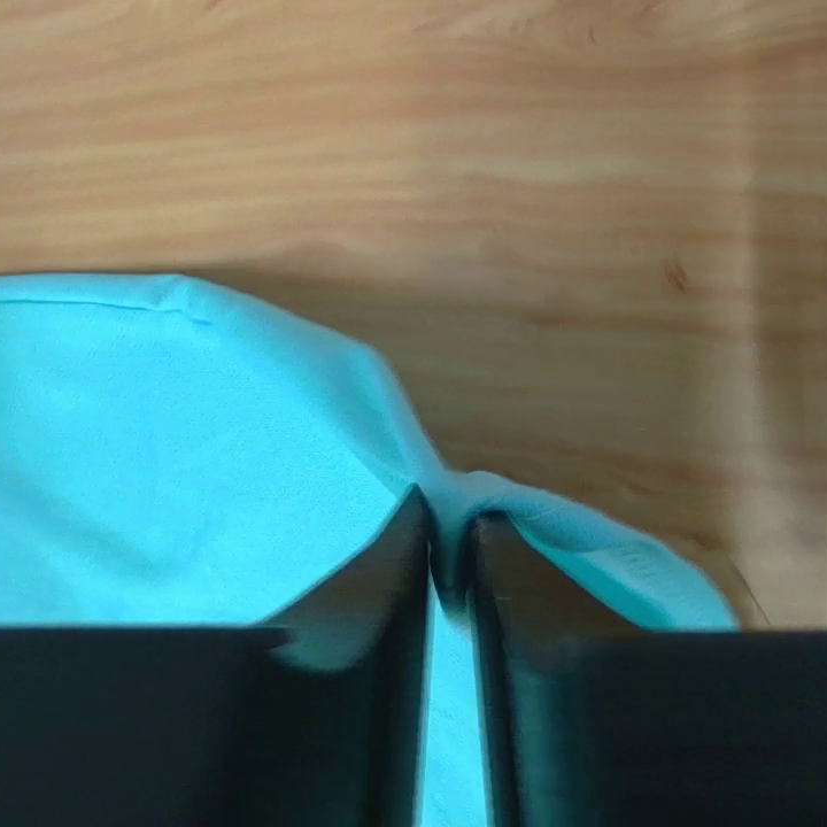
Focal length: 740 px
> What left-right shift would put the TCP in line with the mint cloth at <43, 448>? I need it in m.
left: 0.162 meters
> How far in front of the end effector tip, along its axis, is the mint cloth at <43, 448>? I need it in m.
0.090 meters
